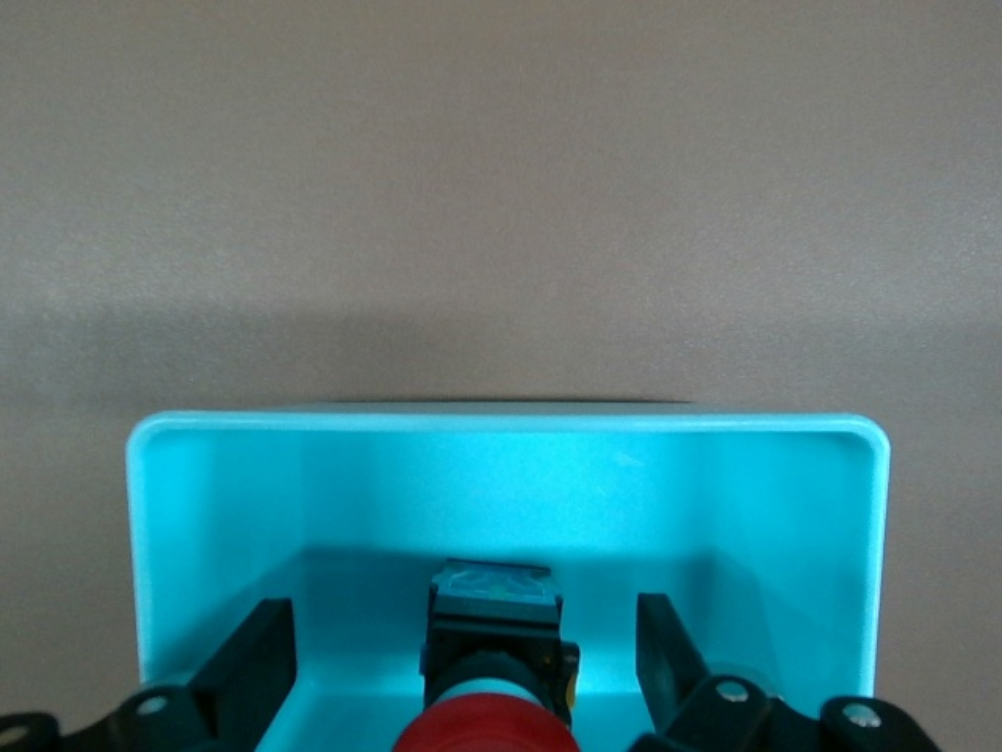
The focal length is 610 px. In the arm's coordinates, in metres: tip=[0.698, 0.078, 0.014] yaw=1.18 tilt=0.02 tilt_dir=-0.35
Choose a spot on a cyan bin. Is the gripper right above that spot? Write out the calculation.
Cyan bin: pixel (501, 447)
Spot straight below the gripper: (467, 612)
Offset right in the image ≈ 0.010 m
Offset up in the image ≈ 0.039 m
Image right, in the arm's axes = (cos(yaw), sin(yaw)) = (cos(1.18), sin(1.18)) = (0.381, 0.925)
Image up, in the arm's axes = (-sin(yaw), cos(yaw)) = (-0.925, 0.381)
Move = offset right * image right + offset up * image up = 0.010 * (0.381, 0.925) + 0.039 * (-0.925, 0.381) = (-0.032, 0.024) m
New position = tip + move = (0.698, 0.078) + (-0.032, 0.024) = (0.666, 0.102) m
Distance to move = sqrt((-0.032)^2 + 0.024^2) = 0.040 m
Lined up (within 0.02 m)? 0.040 >= 0.02, so no
